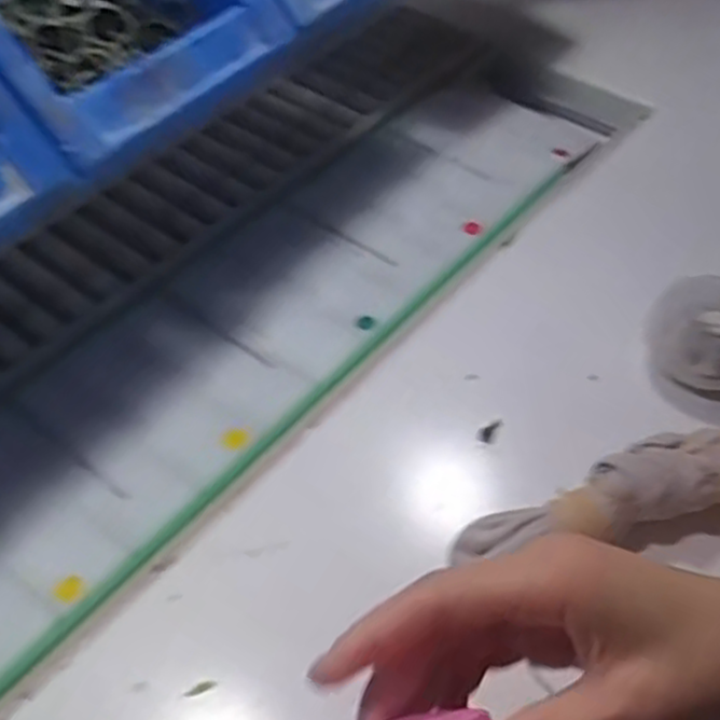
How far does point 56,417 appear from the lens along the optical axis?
42.2 centimetres

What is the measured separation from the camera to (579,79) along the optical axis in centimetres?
60.9

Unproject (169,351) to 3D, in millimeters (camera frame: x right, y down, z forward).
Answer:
(-97, -4, 446)

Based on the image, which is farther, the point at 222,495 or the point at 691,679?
the point at 222,495

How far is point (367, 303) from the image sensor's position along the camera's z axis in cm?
45.7

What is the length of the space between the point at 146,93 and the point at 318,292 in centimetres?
14.6

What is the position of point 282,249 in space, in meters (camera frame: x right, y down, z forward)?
(-0.043, -0.064, 0.491)

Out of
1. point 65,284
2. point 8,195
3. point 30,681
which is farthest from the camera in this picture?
point 65,284

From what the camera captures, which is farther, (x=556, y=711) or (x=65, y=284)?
(x=65, y=284)

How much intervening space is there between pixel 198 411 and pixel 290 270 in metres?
0.105

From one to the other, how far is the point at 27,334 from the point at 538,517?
0.960ft

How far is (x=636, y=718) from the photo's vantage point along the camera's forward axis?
0.223 m

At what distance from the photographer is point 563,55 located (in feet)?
2.043

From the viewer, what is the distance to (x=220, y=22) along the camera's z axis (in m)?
0.370

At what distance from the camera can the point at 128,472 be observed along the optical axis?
39.7 cm

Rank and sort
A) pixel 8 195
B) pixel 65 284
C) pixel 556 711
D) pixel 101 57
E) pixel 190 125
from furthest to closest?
pixel 190 125, pixel 65 284, pixel 101 57, pixel 8 195, pixel 556 711

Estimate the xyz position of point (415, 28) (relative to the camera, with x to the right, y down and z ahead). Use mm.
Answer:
(43, -252, 639)

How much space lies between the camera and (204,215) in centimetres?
52.4

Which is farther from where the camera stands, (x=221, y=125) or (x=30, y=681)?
(x=221, y=125)

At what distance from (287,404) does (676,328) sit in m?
0.192

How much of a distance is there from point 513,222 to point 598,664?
324mm

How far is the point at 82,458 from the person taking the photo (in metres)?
0.403

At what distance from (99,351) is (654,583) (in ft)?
1.044
